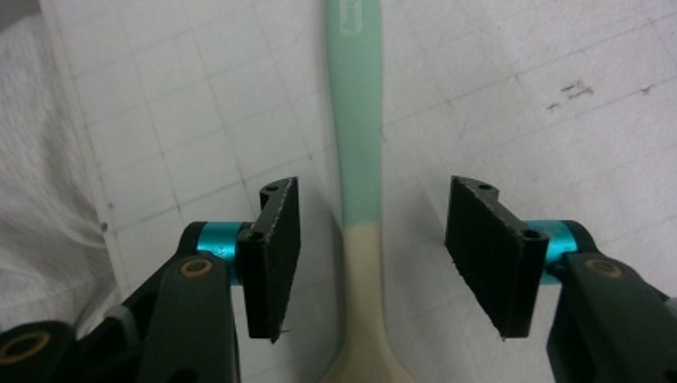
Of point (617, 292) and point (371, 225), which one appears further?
point (371, 225)

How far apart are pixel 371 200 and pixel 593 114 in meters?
0.07

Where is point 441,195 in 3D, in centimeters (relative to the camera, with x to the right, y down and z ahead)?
(3.2, 0.1, 10.8)

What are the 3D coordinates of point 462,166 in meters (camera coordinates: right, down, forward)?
(0.039, -0.008, 0.109)

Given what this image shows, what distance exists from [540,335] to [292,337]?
0.235ft

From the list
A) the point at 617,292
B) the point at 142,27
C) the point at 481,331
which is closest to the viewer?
the point at 617,292

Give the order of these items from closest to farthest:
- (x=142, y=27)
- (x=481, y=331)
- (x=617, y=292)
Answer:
(x=617, y=292) < (x=481, y=331) < (x=142, y=27)

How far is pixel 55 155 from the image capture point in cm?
17.8

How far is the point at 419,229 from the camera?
107 mm

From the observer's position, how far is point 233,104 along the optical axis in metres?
0.12

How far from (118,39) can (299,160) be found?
0.264ft

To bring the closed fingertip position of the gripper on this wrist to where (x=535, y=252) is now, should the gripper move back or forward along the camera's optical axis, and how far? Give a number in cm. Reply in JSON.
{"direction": "back", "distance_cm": 5.3}

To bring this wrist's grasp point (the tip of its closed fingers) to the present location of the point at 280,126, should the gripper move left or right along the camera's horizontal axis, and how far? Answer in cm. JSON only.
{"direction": "left", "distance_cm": 2.8}

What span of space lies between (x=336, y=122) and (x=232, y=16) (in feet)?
0.18

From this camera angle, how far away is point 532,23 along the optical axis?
113mm

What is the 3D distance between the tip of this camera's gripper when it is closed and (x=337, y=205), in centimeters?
0.9

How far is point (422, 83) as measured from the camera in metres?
0.11

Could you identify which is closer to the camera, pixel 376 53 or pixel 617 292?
pixel 617 292

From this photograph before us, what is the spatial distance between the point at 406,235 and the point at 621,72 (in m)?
0.09

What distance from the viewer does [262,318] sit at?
0.07 m

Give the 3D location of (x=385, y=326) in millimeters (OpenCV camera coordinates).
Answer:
(14, 41, 104)

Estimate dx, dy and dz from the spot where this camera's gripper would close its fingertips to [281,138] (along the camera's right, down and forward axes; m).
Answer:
(-0.027, -0.024, 0.002)

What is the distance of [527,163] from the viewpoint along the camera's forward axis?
0.352 feet

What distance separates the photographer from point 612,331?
4.7 cm

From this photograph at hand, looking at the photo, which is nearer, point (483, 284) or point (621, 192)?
point (483, 284)

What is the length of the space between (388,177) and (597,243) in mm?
65

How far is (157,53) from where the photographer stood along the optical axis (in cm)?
12.2
